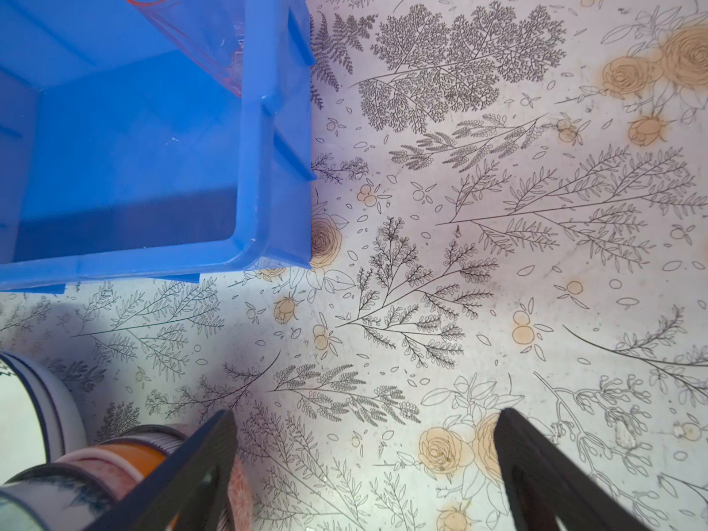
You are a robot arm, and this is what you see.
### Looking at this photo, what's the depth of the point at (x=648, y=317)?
6.8 inches.

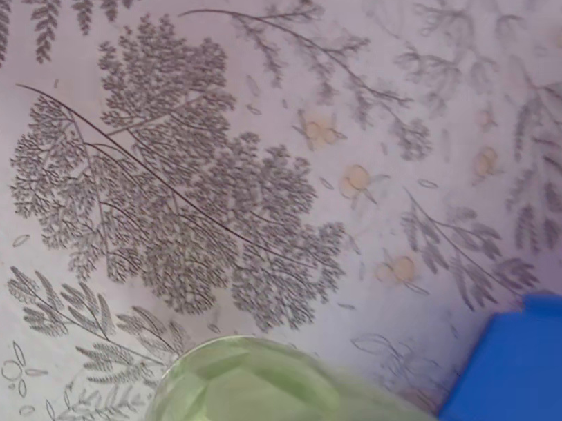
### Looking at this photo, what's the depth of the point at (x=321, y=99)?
9.3 inches.

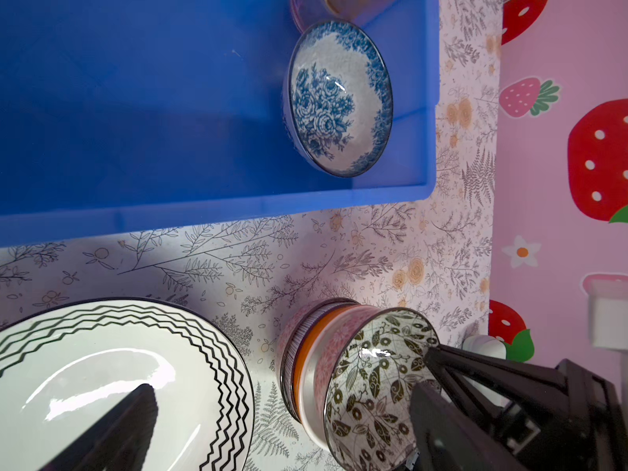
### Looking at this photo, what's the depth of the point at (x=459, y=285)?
19.8 inches.

